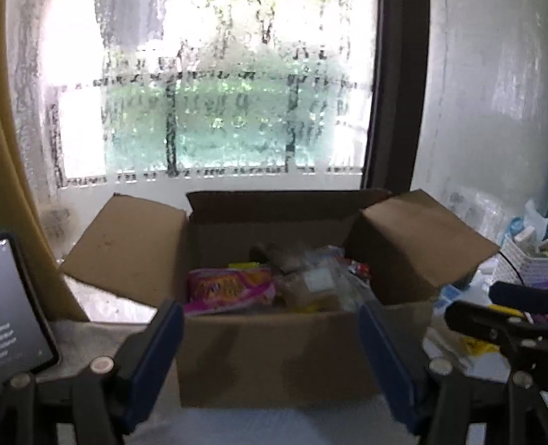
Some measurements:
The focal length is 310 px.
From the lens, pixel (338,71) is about 17.0 inches away.
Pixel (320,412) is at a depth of 11.3 inches.
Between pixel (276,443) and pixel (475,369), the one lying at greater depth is pixel (475,369).
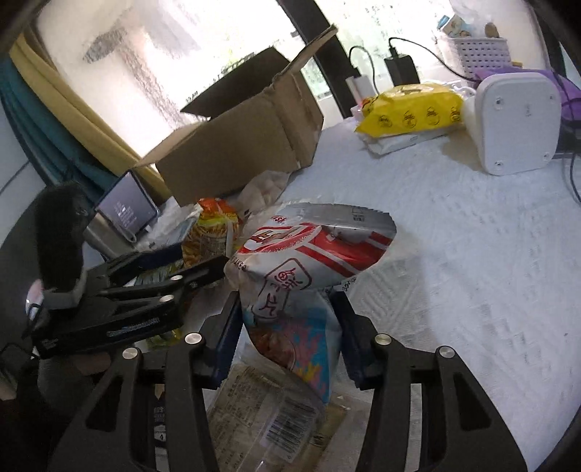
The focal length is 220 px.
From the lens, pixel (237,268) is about 3.9 inches away.
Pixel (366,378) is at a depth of 2.4 inches.
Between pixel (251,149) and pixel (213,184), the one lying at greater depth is pixel (213,184).
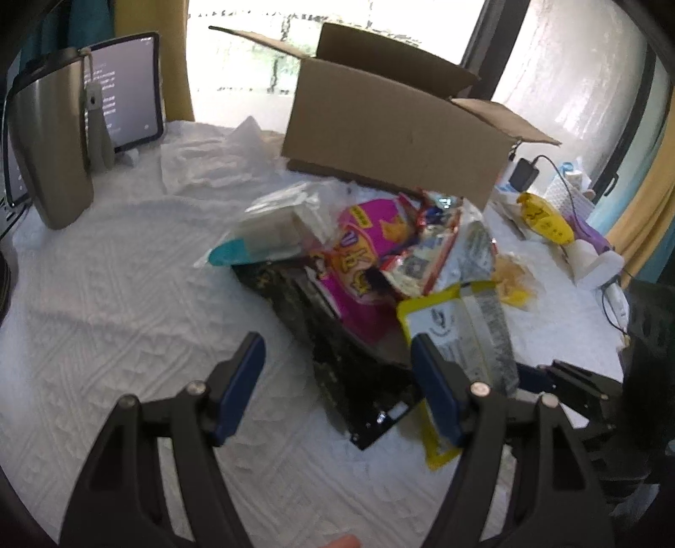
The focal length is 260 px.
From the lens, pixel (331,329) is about 4.7 inches away.
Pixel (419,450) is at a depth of 4.7 inches.
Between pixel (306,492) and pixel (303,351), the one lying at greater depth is pixel (303,351).
